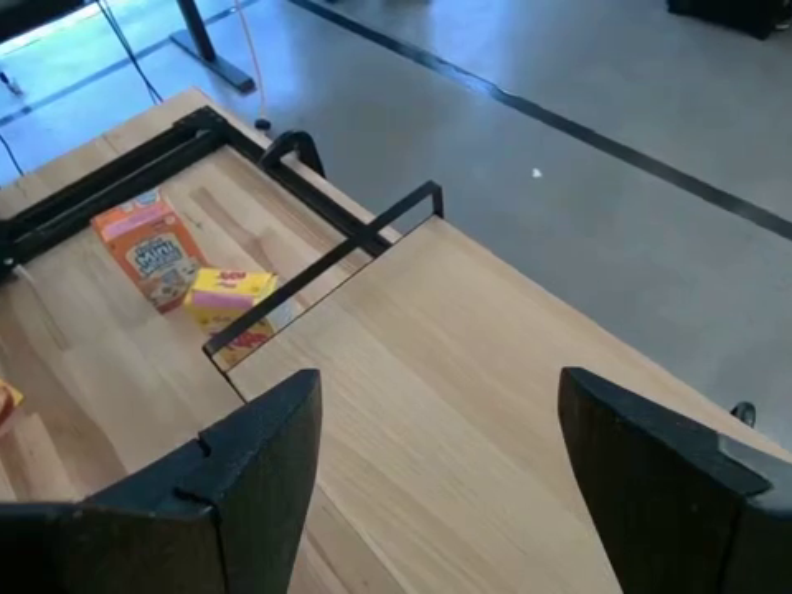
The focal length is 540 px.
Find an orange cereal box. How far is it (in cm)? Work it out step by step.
Pixel: (142, 231)
Opposite edges: (125, 269), (183, 227)
Size in the image = √((183 - 125)² + (269 - 227)²) = 72 px
Actual size ≈ 7.0 cm
Distance = focal length · actual size / size in the image = 540 · 7.0 / 72 = 52.5 cm
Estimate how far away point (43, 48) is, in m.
2.956
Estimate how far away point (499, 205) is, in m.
1.859
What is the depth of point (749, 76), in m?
2.123
